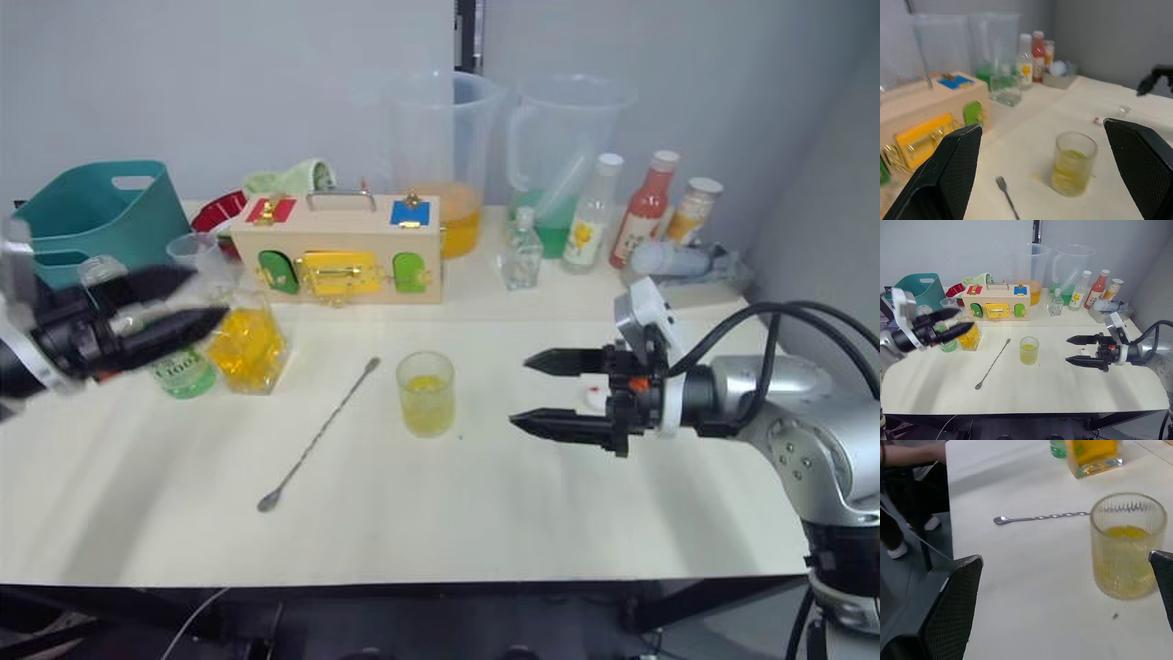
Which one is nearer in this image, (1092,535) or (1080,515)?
(1092,535)

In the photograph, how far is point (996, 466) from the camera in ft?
1.756

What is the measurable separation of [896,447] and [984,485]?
681mm

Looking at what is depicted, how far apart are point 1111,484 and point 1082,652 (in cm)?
28.5

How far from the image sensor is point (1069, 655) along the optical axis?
9.38 inches

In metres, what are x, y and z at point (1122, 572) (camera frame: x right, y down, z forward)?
(0.096, 0.023, 0.242)

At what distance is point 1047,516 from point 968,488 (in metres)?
0.198

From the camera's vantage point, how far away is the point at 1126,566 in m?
0.236

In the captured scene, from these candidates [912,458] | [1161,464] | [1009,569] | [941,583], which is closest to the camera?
[941,583]

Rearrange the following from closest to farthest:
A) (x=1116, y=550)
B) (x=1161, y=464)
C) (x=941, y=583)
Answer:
(x=941, y=583) < (x=1116, y=550) < (x=1161, y=464)

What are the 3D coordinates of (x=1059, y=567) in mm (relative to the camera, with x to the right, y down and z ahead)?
(42, 22, 315)

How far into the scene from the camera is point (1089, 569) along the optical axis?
0.302 metres

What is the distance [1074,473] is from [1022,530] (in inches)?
6.10

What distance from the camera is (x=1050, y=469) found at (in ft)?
1.588

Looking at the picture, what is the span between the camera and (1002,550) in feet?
1.176

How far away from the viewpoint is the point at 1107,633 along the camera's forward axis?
0.802ft

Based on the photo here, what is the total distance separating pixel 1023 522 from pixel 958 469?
0.263 meters

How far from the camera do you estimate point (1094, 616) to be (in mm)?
260

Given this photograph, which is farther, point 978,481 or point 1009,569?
point 978,481

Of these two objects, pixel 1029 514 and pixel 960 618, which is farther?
pixel 1029 514

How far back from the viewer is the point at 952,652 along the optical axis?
7.3 centimetres

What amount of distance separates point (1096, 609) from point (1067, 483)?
25.5 cm

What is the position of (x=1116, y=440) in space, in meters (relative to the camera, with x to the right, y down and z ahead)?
(0.150, -0.184, 0.401)
